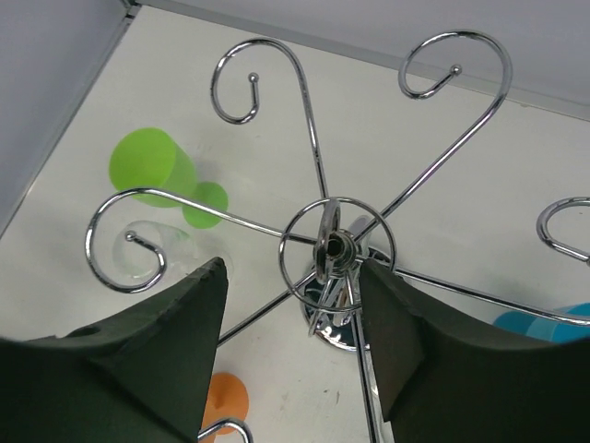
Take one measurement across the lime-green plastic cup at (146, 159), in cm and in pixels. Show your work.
Real span ≈ 9.0 cm
Opposite edges: (112, 156), (192, 164)
Apparent span = √((192 − 112)² + (164 − 156)²) = 80 px
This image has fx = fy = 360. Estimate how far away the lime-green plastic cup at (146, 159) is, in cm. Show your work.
Depth = focal length × real span ÷ apparent span = 360 × 9.0 ÷ 80 = 40.5 cm
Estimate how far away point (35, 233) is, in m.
0.597
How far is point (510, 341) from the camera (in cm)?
6.6
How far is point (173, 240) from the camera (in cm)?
37.4
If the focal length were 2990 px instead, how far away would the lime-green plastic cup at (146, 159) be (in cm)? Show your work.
Depth = focal length × real span ÷ apparent span = 2990 × 9.0 ÷ 80 = 336.4 cm
